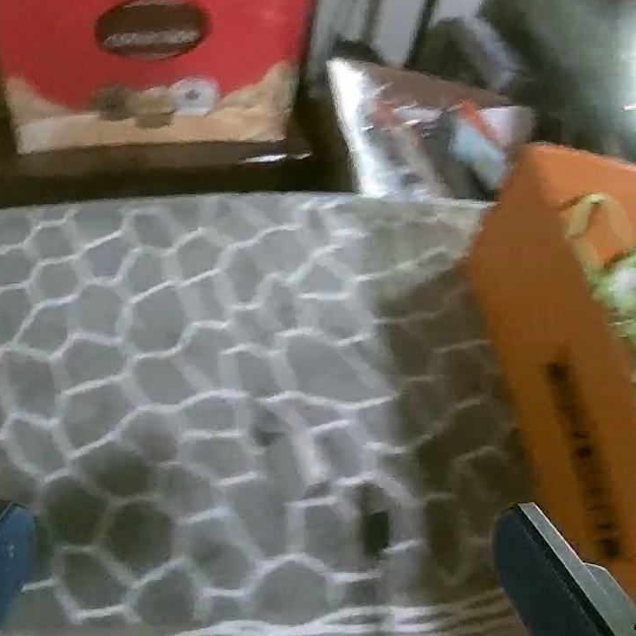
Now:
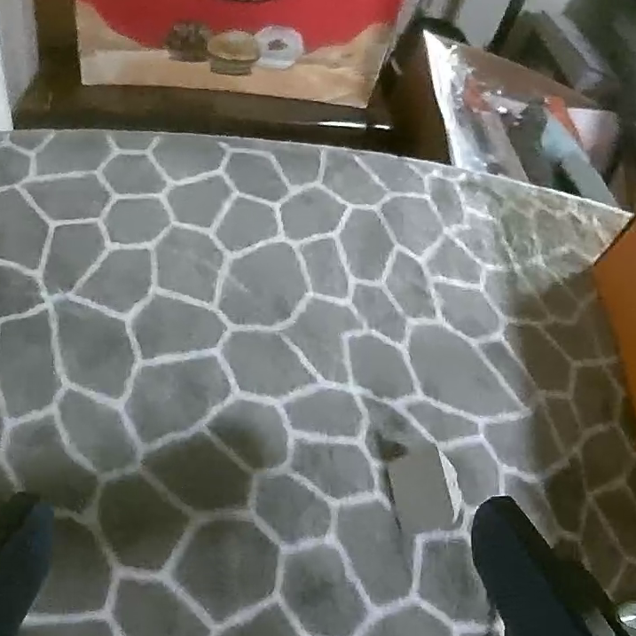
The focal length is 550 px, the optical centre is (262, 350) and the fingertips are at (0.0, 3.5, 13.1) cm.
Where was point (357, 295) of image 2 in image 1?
[238, 318]
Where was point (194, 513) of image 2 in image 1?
[113, 500]
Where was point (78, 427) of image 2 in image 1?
[23, 445]
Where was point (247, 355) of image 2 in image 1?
[151, 375]
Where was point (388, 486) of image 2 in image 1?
[266, 466]
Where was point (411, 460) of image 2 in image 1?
[283, 444]
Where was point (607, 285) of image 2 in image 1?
[475, 277]
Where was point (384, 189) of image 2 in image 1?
[259, 226]
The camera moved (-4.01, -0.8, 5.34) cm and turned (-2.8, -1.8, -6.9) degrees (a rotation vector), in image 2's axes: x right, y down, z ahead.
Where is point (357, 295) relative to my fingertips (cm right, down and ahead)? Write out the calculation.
Match in image 1: (238, 318)
Lens distortion: small
Corrected for the turn = (238, 318) rotated by (2.8, 1.8, 6.9) degrees = (261, 289)
Parallax in x = 261 − 357 = -96 px
Pixels from centre = 261 − 262 = -1 px
Depth = (focal length × move right − pixels from centre × move ahead) ÷ parallax = (550 × (-4.01) − (-1) × 5.34) ÷ (-96) = (-2205.5 − (-5.34)) ÷ (-96) = -2200.16 ÷ (-96) = 22.9 cm
Right of the camera = (x − centre x) × depth ÷ focal length = (357 − 262) × 22.9 ÷ 550 = 4.0 cm
Down from the camera = (y − centre y) × depth ÷ focal length = (295 − 350) × 22.9 ÷ 550 = -2.3 cm
Offset = (right, down, depth) − fingertips = (4.0, -2.3, 22.9) − (0.0, 3.5, 13.1) = (4.0, -5.8, 9.8) cm
Is that point where the fingertips would close? no
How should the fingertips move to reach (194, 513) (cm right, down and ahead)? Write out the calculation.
Match in image 1: (113, 500)
Lens distortion: too large to triangulate
Estimated depth ≈ 17.0 cm
Right of the camera ≈ -2.2 cm
Down from the camera ≈ 5.2 cm
Offset = (right, down, depth) − fingertips = (-2.2, 5.2, 17.0) − (0.0, 3.5, 13.1) = (-2.2, 1.7, 3.9) cm
Is that point where the fingertips would close? no
